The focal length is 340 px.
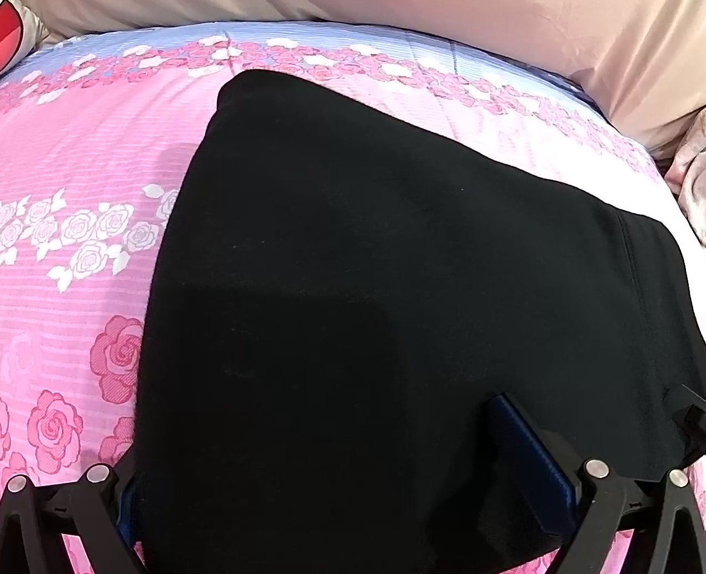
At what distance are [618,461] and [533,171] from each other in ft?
0.848

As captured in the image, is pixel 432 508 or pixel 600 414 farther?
pixel 600 414

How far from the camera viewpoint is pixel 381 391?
91 mm

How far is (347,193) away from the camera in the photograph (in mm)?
115

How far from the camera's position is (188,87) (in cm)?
24.6

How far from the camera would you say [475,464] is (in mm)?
91

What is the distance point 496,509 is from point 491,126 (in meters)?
0.335

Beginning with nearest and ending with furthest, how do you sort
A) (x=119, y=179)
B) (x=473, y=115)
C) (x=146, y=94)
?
(x=119, y=179), (x=146, y=94), (x=473, y=115)

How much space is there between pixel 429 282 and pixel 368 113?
0.278 feet

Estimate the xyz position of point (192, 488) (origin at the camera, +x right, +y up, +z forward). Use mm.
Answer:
(-37, -46, 63)

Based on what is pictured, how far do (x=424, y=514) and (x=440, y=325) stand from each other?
2.28 inches

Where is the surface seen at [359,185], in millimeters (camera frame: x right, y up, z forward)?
(2, 36, 118)

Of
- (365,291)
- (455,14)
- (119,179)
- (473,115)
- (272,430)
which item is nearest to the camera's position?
(272,430)

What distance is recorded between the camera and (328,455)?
7.9cm

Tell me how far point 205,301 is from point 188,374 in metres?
0.020

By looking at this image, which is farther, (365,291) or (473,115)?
(473,115)

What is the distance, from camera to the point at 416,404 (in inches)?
3.65

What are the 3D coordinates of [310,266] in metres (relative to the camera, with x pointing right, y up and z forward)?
(-0.012, 0.006, 0.099)

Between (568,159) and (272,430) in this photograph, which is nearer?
(272,430)

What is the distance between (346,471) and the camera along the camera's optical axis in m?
0.079

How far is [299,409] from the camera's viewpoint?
0.264 ft

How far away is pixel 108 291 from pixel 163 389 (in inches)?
3.94

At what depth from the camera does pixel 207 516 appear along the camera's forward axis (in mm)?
61
